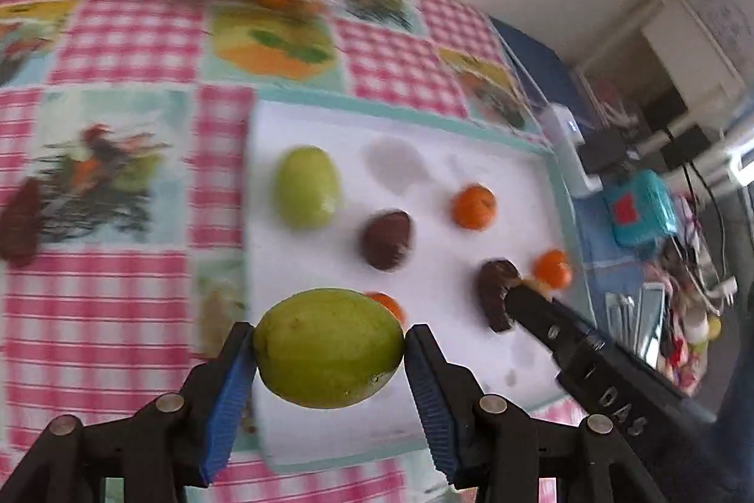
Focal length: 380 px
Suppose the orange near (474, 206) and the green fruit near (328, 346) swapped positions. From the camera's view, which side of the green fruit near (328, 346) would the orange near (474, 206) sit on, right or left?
Left.
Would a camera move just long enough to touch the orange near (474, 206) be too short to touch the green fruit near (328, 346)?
No.
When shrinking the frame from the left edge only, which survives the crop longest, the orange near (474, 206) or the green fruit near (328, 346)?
The orange.
